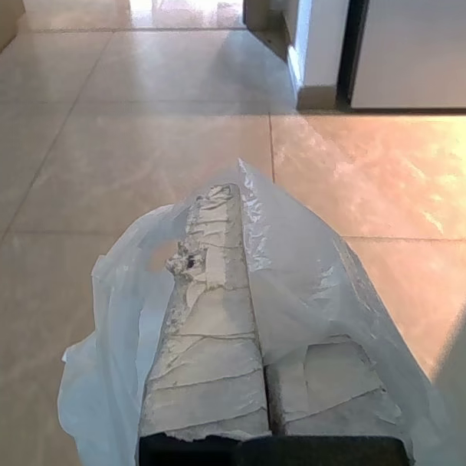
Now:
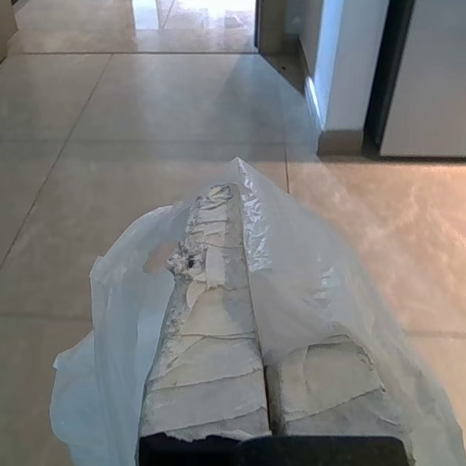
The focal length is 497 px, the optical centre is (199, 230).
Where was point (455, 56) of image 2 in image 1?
[411, 16]
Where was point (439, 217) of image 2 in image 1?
[400, 155]
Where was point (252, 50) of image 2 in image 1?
[241, 27]
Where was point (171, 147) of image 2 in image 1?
[168, 105]
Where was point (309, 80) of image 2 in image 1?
[290, 49]
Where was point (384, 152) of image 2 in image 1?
[354, 105]
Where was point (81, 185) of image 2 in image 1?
[90, 135]
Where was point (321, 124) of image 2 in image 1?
[299, 82]
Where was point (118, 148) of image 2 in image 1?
[122, 106]
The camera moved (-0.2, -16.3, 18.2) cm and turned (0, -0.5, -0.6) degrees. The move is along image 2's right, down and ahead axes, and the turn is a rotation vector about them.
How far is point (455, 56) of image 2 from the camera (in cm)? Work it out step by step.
In image 1: (411, 16)
Lens distortion: small
With the camera's turn undone = (411, 16) rotated by (0, 0.5, 0.6) degrees = (418, 17)
Shift in y = 17 - 56 = -39 px
Pixels from centre = 17 - 230 = -213 px
Depth = (focal length · move down - pixels from centre · move ahead) / shift = (497 · (-16.3) - (-213) · 18.2) / (-39) = (-8101.1 - (-3876.6)) / (-39) = -4224.5 / (-39) = 108.3 cm
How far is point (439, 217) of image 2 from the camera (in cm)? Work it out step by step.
In image 1: (400, 155)
Lens distortion: small
With the camera's turn undone = (400, 155) rotated by (0, 0.5, 0.6) degrees = (406, 157)
Shift in y = 157 - 217 = -60 px
Pixels from centre = 157 - 230 = -73 px
Depth = (focal length · move down - pixels from centre · move ahead) / shift = (497 · (-16.3) - (-73) · 18.2) / (-60) = (-8101.1 - (-1328.6)) / (-60) = -6772.5 / (-60) = 112.9 cm
